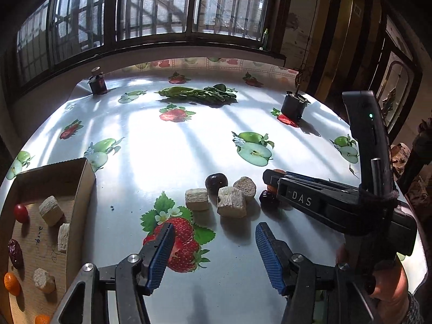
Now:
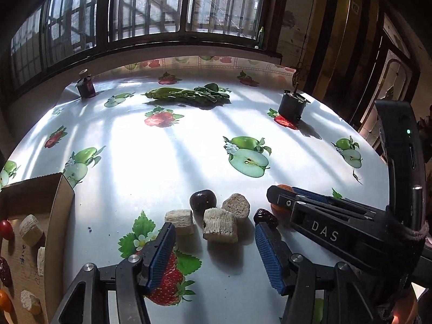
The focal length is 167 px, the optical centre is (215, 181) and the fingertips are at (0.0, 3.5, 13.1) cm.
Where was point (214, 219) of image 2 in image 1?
[227, 195]
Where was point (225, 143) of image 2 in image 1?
[233, 137]
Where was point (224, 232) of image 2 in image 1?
[236, 205]
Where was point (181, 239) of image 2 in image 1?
[198, 213]
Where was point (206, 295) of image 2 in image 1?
[219, 263]
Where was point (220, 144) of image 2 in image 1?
[229, 138]
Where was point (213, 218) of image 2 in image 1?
[226, 194]
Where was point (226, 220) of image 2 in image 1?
[237, 196]
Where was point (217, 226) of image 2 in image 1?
[229, 200]
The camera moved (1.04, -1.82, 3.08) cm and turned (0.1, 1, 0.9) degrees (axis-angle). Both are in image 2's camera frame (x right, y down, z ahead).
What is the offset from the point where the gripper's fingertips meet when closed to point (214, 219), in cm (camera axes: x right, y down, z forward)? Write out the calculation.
In image 1: (227, 195)
Lens distortion: small
Corrected for the turn = (227, 195) rotated by (-0.1, -1, -0.9) degrees = (224, 195)
Parallax in y = 195 - 219 = -24 px
Pixels from centre = 195 - 181 = 14 px
Depth = (focal length * move down - pixels from centre * move ahead) / parallax = (167 * (-1.82) - 14 * 3.08) / (-24) = (-303.94 - 43.12) / (-24) = -347.06 / (-24) = 14.5 cm
Right of the camera = (x - centre x) * depth / focal length = (214 - 215) * 14.5 / 167 = -0.1 cm
Down from the camera = (y - centre y) * depth / focal length = (219 - 181) * 14.5 / 167 = 3.3 cm
Offset = (right, down, depth) - fingertips = (-0.1, 3.3, 14.5) - (0.0, 3.5, 13.1) = (-0.1, -0.2, 1.4) cm
Is that point where the fingertips would close? maybe
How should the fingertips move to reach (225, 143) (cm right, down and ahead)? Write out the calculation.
In image 1: (233, 137)
Lens distortion: small
Corrected for the turn = (233, 137) rotated by (-0.1, -1, -0.9) degrees = (229, 137)
Parallax in y = 137 - 143 = -6 px, too small to triangulate
Depth: about 25.1 cm
Right of the camera = (x - centre x) * depth / focal length = (225 - 215) * 25.1 / 167 = 1.5 cm
Down from the camera = (y - centre y) * depth / focal length = (143 - 181) * 25.1 / 167 = -5.7 cm
Offset = (right, down, depth) - fingertips = (1.5, -5.7, 25.1) - (0.0, 3.5, 13.1) = (1.5, -9.2, 12.0) cm
Is that point where the fingertips would close? no
